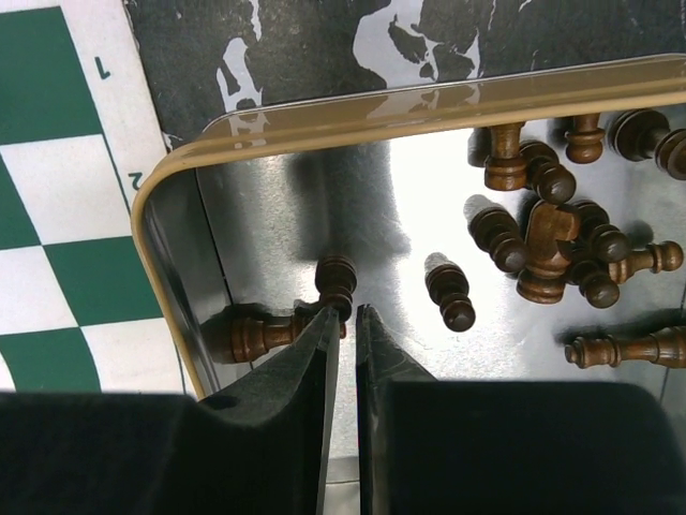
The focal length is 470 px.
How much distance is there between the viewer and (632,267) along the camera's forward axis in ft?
0.525

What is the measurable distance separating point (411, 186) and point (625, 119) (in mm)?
74

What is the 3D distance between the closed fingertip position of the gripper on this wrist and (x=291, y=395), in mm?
72

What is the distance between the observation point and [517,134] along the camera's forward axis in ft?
0.452

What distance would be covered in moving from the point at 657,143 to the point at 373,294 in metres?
0.108

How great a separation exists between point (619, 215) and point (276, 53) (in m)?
0.134

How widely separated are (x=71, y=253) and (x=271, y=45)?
4.21 inches

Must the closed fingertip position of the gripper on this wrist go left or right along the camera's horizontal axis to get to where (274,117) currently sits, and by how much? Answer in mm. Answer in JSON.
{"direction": "left", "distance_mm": 21}

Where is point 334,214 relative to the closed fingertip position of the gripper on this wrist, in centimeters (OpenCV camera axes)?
(-0.3, -3.5, 1.9)

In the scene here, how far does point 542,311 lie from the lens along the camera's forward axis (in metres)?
0.187

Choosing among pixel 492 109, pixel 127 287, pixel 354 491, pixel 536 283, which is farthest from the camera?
pixel 354 491

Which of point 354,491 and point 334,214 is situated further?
point 354,491

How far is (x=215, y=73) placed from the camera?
0.495ft

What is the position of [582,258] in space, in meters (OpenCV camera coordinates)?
(0.087, 0.000, 0.164)

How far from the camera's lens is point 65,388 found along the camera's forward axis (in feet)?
0.680

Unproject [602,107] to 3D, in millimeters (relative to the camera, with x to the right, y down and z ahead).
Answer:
(57, -33, 99)

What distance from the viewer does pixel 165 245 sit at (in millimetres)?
126

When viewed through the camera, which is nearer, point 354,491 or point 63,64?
point 63,64

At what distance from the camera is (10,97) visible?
6.06 inches

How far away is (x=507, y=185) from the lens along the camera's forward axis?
0.141 meters

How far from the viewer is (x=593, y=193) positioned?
0.163 m

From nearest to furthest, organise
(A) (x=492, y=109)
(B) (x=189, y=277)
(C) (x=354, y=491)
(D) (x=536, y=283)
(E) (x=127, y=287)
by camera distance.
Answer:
(A) (x=492, y=109)
(B) (x=189, y=277)
(D) (x=536, y=283)
(E) (x=127, y=287)
(C) (x=354, y=491)

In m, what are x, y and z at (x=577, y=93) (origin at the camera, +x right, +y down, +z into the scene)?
(0.056, -0.039, 0.108)

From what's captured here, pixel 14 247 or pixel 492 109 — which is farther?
pixel 14 247

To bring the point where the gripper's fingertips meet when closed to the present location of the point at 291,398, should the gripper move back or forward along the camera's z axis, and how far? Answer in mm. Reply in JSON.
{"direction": "back", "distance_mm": 72}

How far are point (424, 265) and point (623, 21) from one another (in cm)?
10.3

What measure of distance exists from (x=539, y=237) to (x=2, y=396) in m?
0.155
